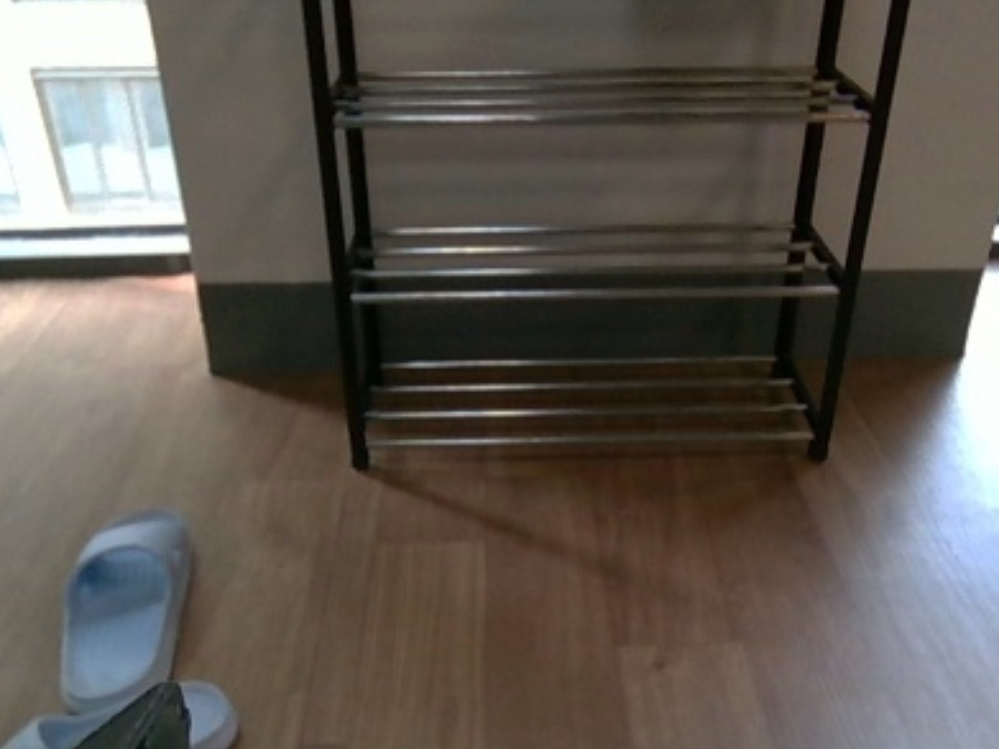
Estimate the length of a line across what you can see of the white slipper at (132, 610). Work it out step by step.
Physical span ≈ 9.4 cm
Endpoints: (64, 608), (179, 613)
Apparent span = √((179 - 64)² + (613 - 608)²) = 115 px
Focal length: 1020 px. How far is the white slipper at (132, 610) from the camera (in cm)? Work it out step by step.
Depth = focal length · physical span / apparent span = 1020 · 9.4 / 115 = 83.4 cm
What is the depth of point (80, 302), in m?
1.416
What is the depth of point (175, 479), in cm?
104.5
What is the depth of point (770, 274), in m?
1.225
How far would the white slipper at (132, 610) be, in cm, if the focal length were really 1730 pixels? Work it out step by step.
Depth = focal length · physical span / apparent span = 1730 · 9.4 / 115 = 141.4 cm
